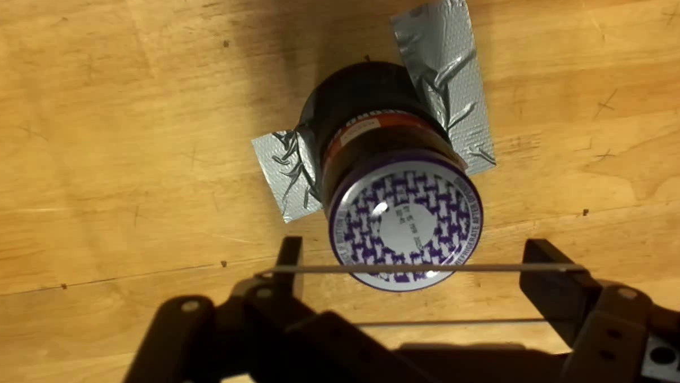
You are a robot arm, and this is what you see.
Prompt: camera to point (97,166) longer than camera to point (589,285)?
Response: yep

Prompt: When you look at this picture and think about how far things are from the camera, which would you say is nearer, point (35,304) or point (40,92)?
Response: point (40,92)

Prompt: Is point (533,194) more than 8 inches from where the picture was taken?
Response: yep

